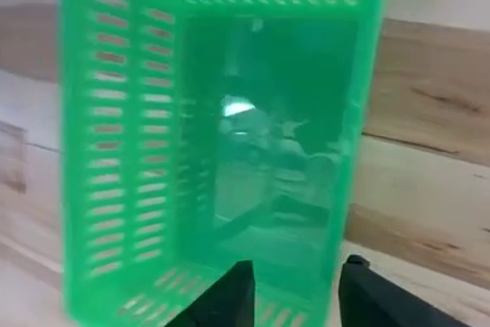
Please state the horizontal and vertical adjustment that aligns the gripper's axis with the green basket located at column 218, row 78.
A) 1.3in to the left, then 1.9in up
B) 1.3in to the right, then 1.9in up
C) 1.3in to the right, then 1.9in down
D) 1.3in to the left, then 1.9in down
A
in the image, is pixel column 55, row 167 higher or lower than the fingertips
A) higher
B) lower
A
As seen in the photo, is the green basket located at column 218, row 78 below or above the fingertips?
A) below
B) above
B
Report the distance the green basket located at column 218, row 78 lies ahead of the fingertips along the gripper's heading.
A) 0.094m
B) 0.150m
A
